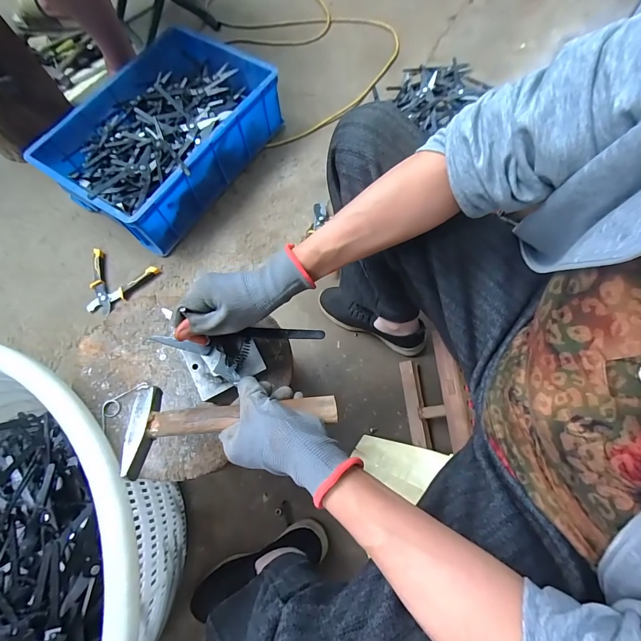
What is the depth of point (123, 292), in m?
0.793
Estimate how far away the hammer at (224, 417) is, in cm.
33.7
